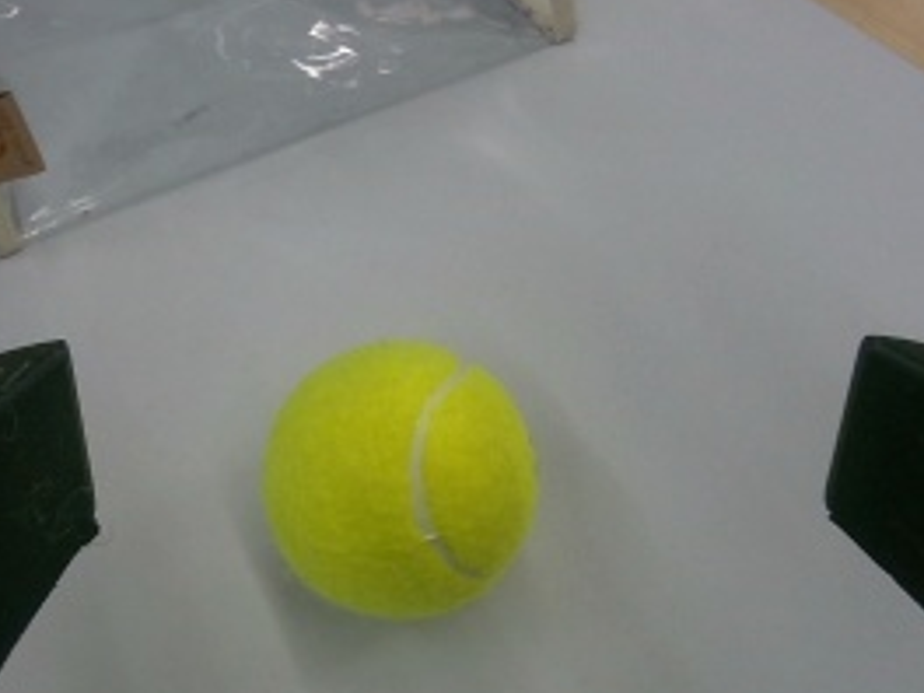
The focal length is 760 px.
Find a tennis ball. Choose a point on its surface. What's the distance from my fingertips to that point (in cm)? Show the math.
Where the fingertips would meet: at (464, 439), depth ≈ 11.2 cm
Tennis ball: at (397, 481), depth ≈ 15.6 cm
Forward = object depth − fingertip depth = 15.6 − 11.2 = 4.4 cm
Right of the fingertips ≈ -1.0 cm
Down from the fingertips ≈ 1.2 cm
Total distance = √(forward² + right² + down²) = √(4.4² + (-1.0)² + 1.2²) = 4.7 cm
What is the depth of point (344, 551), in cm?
15.9
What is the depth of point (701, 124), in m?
0.29
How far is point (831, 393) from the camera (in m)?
0.23
